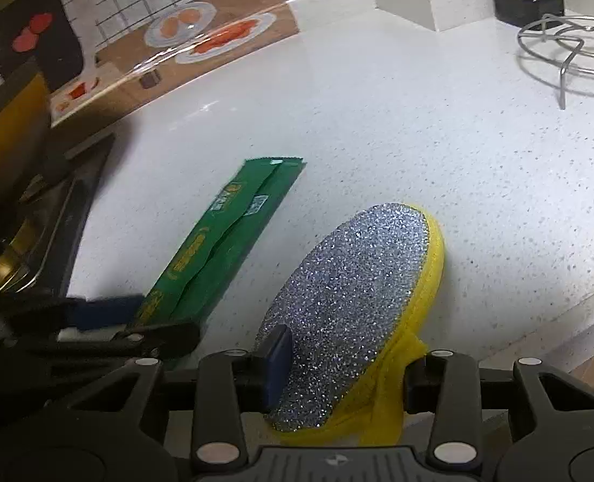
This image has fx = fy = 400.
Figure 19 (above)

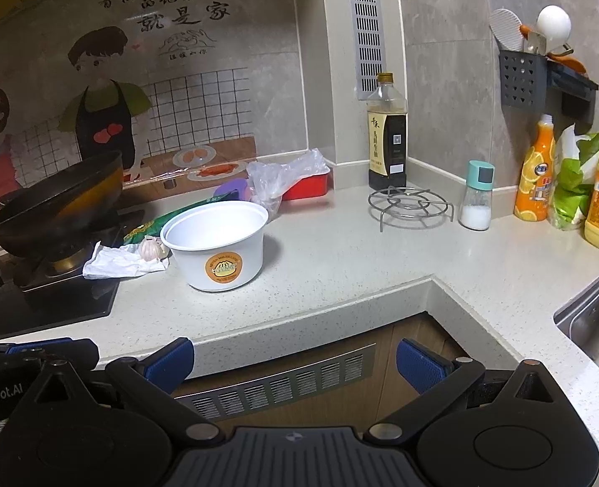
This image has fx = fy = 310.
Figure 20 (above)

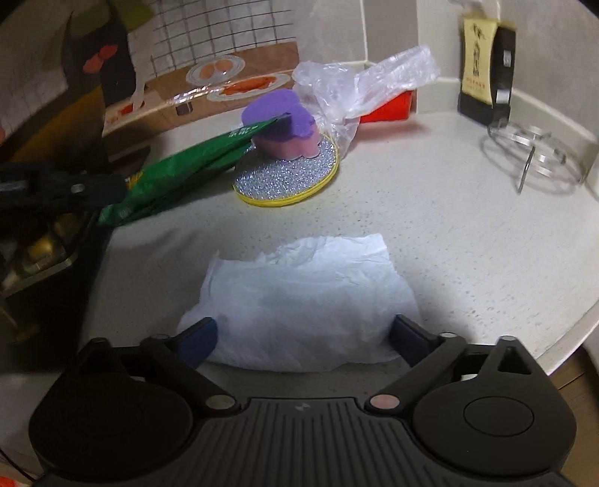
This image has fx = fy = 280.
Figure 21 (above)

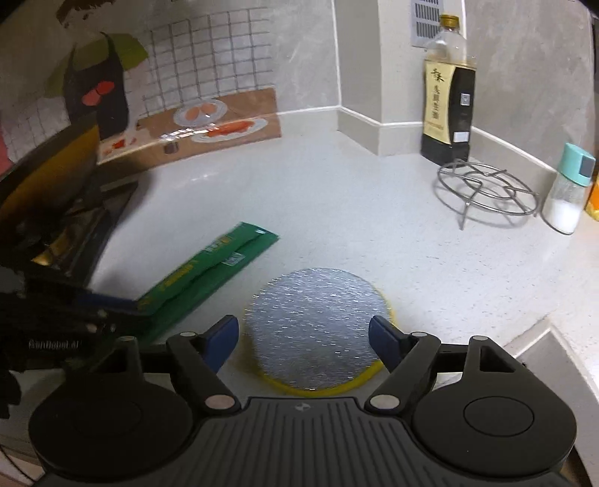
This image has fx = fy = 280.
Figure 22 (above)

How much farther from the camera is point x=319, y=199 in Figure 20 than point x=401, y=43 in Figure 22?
323 mm.
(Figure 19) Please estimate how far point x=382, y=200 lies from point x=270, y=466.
209 mm.
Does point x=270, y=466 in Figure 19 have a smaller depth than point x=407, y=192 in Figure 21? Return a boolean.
True
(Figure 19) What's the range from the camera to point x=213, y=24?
546 mm.
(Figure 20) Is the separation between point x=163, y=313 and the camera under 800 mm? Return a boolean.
True
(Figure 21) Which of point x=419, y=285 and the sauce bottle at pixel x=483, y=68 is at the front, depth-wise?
Point x=419, y=285.
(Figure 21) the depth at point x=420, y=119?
369 mm.
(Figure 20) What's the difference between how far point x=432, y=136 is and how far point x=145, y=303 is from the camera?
245 mm.
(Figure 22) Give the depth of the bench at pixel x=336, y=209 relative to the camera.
329 mm.
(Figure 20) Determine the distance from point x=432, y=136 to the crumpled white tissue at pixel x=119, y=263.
682 mm.
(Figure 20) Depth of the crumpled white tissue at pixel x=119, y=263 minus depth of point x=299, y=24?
-228 mm.
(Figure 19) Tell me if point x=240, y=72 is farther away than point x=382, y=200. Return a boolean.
True
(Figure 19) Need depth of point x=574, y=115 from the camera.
238 mm.
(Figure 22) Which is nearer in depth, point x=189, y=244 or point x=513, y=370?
Point x=513, y=370.
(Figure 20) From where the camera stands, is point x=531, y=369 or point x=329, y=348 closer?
Point x=531, y=369.
